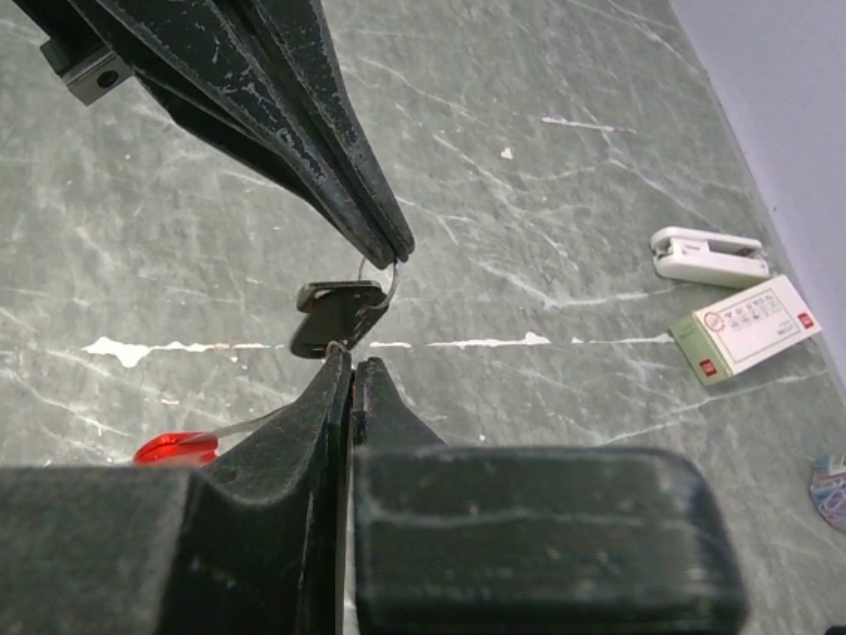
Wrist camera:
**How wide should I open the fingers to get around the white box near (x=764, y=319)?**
0.054 m

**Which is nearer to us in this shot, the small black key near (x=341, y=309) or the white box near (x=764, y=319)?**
the small black key

